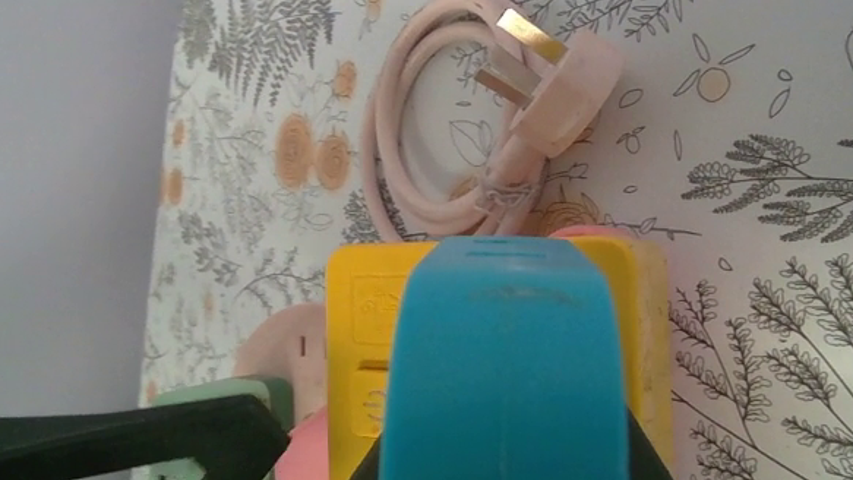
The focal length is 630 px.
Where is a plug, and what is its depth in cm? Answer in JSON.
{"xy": [558, 95], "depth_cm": 18.0}
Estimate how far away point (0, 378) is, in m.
0.487
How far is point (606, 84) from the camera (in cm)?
18.0
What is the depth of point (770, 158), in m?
0.159
